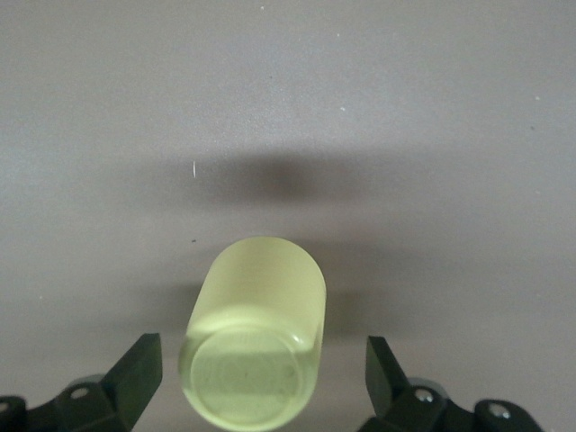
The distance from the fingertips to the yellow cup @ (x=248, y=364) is 3.1 cm.
